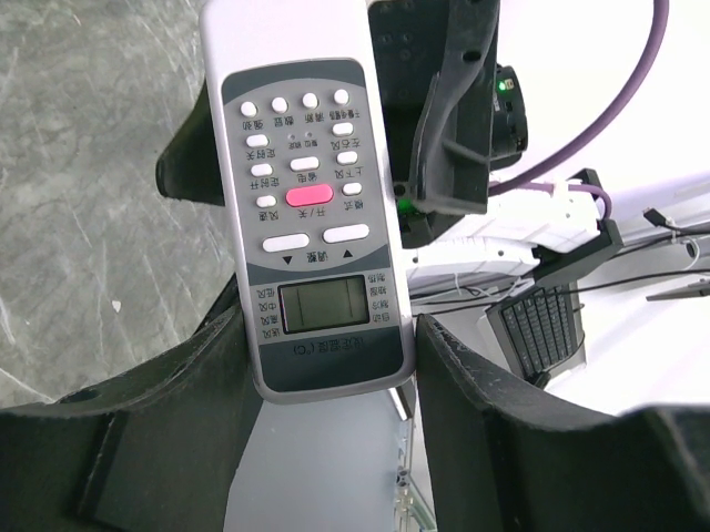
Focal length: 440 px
Operator: Which object has the greater depth, the spot at pixel [686, 185] or the spot at pixel [23, 87]?
Robot: The spot at pixel [686, 185]
Operator: How far from the camera would you say the spot at pixel [153, 379] is (cm)? Round it.
Robot: Approx. 9 cm
Operator: For the spot at pixel [73, 327] and the spot at pixel [209, 300], whose distance to the camera is larger?
Robot: The spot at pixel [209, 300]
Operator: What's the distance to the spot at pixel [601, 200] from the camera position (cm)? Round it.
Robot: Approx. 50 cm
Operator: Where along the depth axis is the spot at pixel [144, 374], counting from the camera (cm)? Round it.
Robot: Approx. 9 cm
Operator: The spot at pixel [153, 379] is how far from the spot at pixel [686, 185] (cm)? Round it.
Robot: Approx. 90 cm
